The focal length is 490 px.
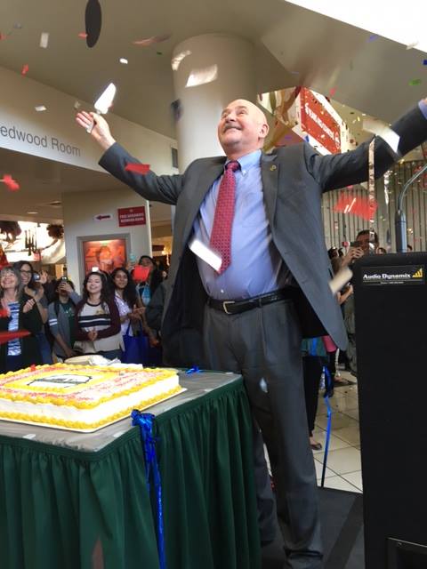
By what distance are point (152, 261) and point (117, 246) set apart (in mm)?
1856

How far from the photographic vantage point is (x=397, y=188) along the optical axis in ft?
43.5

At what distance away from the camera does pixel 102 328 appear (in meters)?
3.89

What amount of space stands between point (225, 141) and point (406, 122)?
65cm

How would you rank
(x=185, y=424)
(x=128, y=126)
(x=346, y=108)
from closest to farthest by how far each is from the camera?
(x=185, y=424) < (x=128, y=126) < (x=346, y=108)

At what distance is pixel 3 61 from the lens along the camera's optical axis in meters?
4.61

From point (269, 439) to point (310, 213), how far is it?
823 mm

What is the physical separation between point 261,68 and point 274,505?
13.1 ft

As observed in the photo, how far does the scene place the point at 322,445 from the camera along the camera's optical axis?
3.58 metres

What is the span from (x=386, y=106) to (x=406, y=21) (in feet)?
6.05

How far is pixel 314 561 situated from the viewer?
1.70 meters

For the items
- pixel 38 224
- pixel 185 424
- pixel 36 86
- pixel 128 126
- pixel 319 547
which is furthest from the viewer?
pixel 38 224

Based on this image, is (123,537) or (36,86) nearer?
(123,537)

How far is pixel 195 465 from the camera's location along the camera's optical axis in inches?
54.7

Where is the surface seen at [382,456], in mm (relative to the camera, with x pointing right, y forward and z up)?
(448, 1295, -457)

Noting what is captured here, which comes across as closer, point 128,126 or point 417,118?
point 417,118

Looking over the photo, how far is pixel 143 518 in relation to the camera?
116 centimetres

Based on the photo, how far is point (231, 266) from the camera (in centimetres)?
172

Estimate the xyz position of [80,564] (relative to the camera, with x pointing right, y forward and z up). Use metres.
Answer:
(-0.30, 1.09, -0.63)

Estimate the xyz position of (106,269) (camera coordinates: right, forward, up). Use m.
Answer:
(-1.58, 7.20, 0.22)

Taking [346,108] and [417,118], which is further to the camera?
[346,108]

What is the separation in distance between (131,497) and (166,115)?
5.70 meters

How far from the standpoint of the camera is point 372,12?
11.1 ft
